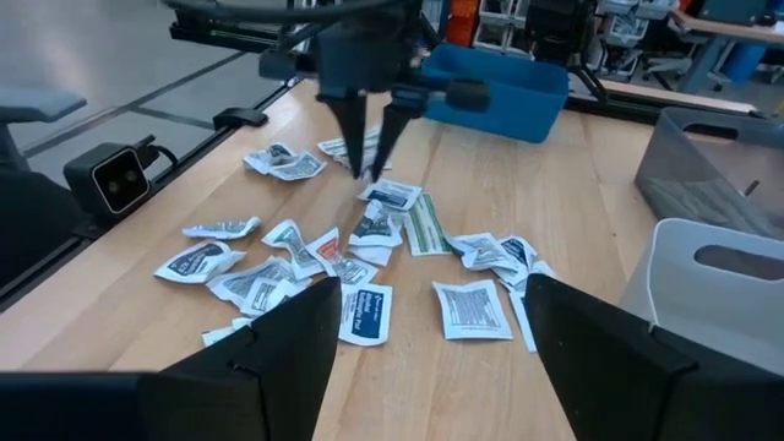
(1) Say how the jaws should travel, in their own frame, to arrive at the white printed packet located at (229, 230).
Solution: 14.5 cm to the left, then 6.5 cm down, then 20.3 cm forward
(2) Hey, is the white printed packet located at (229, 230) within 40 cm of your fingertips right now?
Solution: Yes
